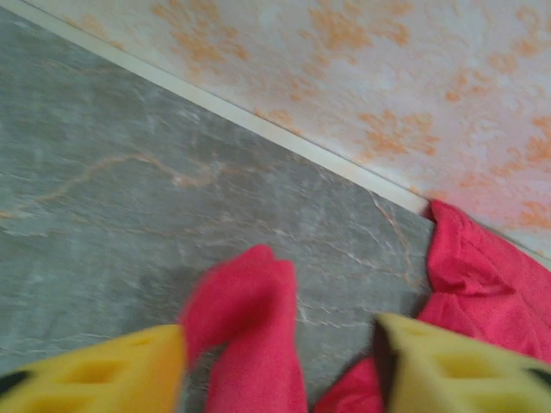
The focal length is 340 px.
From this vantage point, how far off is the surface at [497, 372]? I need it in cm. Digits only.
6.3

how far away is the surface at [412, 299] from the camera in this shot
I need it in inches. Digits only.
9.6

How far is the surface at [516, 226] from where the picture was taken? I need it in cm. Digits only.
27.3

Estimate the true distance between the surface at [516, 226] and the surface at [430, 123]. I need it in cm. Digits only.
14.0

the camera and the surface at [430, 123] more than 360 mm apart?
No

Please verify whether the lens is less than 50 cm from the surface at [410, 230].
Yes

